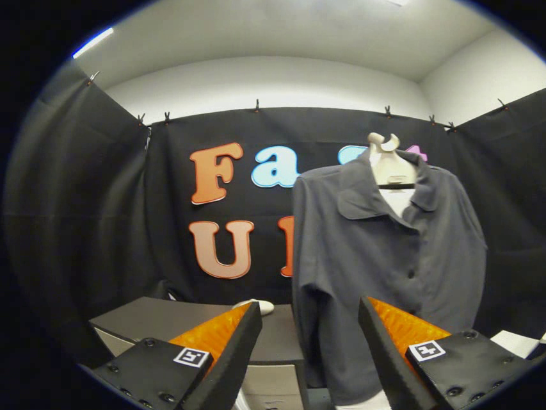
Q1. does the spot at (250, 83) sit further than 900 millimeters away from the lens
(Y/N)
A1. Y

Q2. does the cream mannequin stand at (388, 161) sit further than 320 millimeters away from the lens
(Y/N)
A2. Y

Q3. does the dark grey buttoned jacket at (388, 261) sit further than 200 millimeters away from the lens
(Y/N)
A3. Y

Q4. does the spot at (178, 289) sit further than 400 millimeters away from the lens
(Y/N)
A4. Y

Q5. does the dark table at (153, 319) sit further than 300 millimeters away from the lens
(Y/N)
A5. Y

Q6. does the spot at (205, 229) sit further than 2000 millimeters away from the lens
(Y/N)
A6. N

